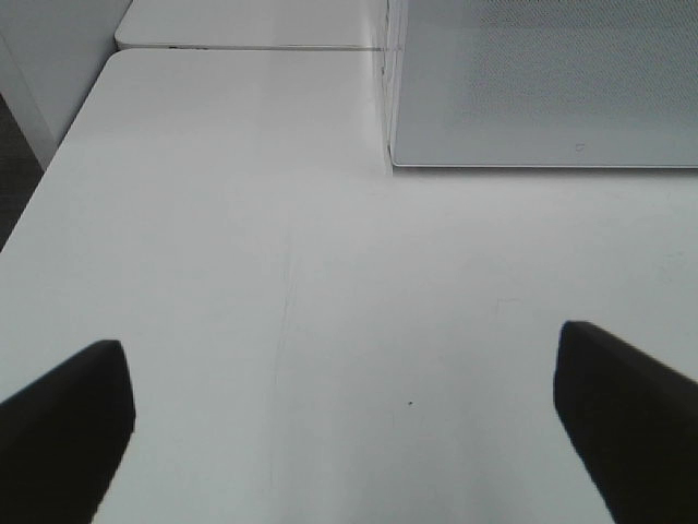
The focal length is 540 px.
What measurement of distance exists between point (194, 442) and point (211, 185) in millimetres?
254

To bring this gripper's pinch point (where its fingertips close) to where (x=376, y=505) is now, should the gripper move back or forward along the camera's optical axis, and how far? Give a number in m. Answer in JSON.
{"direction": "forward", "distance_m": 0.217}

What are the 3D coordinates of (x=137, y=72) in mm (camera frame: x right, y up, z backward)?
(-255, 202, -663)

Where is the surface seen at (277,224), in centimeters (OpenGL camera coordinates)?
(-6.4, 1.3, -49.7)

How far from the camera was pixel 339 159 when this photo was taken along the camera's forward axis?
1.824 ft

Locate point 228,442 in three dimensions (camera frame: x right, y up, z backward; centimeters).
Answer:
(-8.0, -13.7, -36.4)

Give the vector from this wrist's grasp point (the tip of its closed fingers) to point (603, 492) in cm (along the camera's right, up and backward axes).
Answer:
(5.0, -1.8, 1.6)

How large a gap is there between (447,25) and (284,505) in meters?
0.36

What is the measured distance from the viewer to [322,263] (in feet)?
1.53

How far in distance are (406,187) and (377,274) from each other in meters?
0.11

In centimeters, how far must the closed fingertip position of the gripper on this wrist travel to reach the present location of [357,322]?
30.7

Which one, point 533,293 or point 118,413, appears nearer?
point 118,413

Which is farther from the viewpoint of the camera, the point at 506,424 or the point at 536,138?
the point at 536,138

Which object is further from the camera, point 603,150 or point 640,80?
point 603,150

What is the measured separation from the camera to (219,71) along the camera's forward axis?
66.4 centimetres

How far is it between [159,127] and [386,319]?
34.3 cm

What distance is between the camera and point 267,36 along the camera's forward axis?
71.8 cm

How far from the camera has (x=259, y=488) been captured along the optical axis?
0.34 metres

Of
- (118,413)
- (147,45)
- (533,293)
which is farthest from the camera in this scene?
(147,45)

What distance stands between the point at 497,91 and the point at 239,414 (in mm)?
335

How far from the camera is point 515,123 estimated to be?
49.3 cm

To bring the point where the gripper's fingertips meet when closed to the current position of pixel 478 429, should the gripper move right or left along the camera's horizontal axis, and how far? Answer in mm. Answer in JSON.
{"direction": "right", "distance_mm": 90}

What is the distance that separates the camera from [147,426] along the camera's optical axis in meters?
0.37

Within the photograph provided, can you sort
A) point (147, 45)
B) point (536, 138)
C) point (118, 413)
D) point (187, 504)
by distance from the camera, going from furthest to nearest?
point (147, 45)
point (536, 138)
point (187, 504)
point (118, 413)

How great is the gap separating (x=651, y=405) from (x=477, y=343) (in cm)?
33.3

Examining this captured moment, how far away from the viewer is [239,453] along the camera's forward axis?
359 millimetres

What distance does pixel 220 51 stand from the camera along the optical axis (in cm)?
69.5
